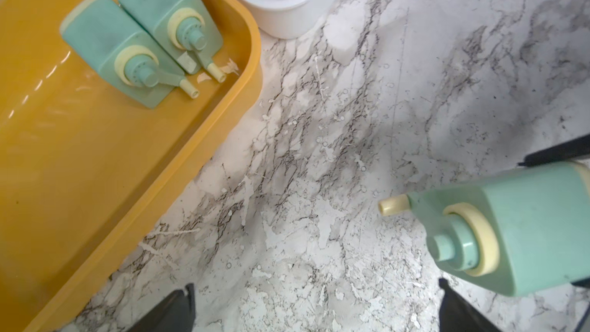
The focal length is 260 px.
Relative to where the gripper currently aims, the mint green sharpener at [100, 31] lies 17.2 cm left and 7.8 cm up.
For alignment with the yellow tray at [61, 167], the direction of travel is left.
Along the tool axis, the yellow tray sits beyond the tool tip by 17.8 cm.
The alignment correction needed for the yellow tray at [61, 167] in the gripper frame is 26.5 cm left and 4.6 cm down.
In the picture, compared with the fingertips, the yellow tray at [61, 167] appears higher.
